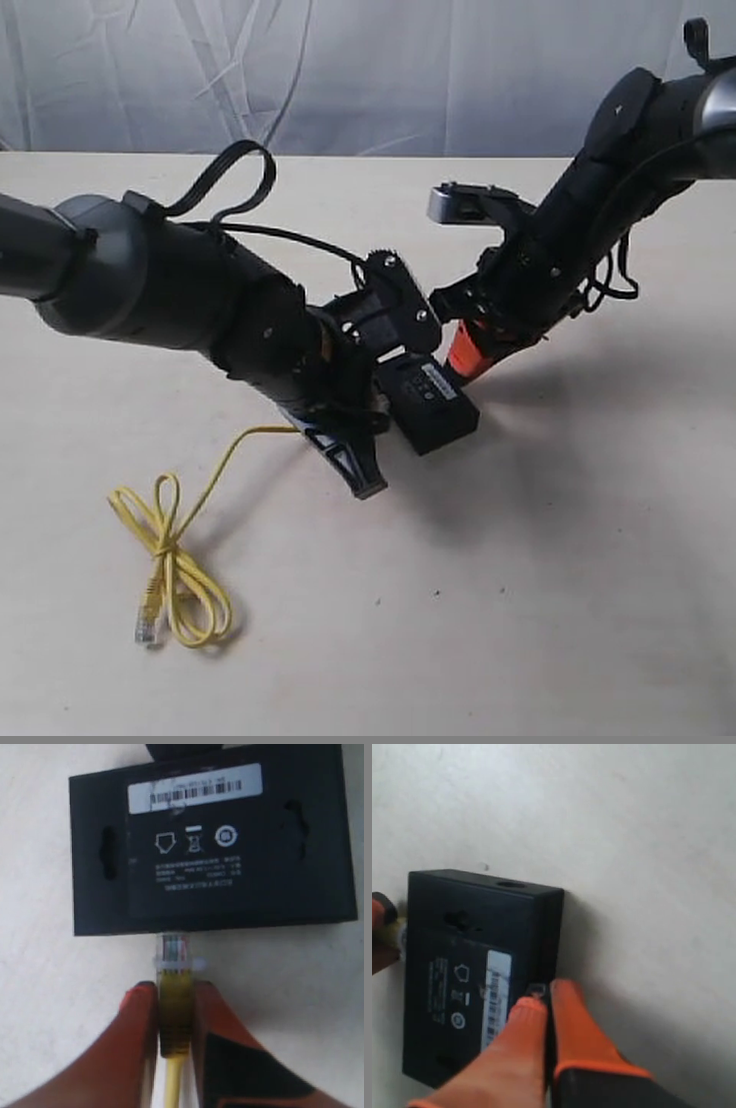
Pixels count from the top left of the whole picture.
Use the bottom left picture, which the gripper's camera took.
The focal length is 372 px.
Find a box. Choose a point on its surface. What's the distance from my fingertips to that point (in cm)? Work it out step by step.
Where the fingertips would meet: pixel (176, 1008), depth ≈ 12.0 cm
Box: pixel (212, 858), depth ≈ 10.5 cm
Forward = object depth - fingertip depth = 10.5 - 12.0 = -1.5 cm
Right of the fingertips ≈ 1.0 cm
Down from the fingertips ≈ -4.6 cm
Distance = sqrt(forward^2 + right^2 + down^2) = sqrt((-1.5)^2 + 1.0^2 + (-4.6)^2) = 4.9 cm
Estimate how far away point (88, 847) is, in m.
0.12
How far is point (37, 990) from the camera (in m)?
0.14
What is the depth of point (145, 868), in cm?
11.0
